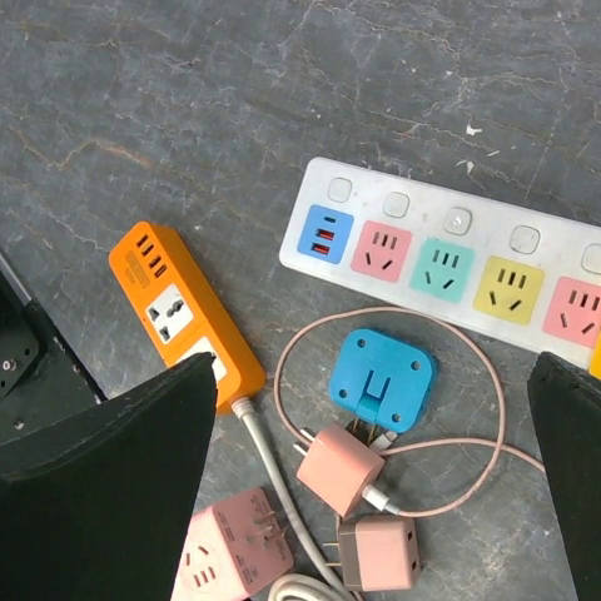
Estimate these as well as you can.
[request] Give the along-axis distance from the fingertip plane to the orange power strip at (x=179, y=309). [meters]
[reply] 0.17 meters.
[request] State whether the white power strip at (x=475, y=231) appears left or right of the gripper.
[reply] Right.
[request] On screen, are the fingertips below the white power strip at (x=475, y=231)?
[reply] Yes.
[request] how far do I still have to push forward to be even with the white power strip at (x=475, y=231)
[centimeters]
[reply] 16 centimeters.
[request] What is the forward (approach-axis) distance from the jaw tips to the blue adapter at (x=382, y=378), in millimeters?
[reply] 103 millimeters.
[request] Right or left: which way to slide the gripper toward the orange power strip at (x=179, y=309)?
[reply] Left.
